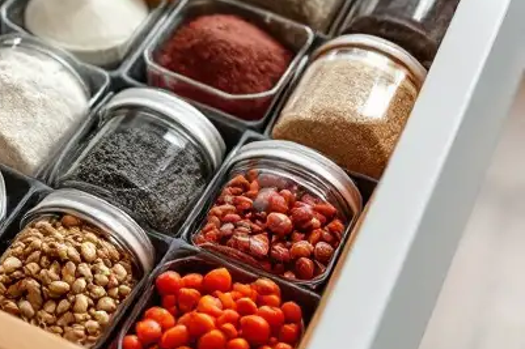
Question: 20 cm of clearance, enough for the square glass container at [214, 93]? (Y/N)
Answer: Y

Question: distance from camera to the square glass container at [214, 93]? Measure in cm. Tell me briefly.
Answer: Close to 104.0 cm.

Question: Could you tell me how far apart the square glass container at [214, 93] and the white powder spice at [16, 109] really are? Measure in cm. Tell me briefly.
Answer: Close to 10.3 cm.

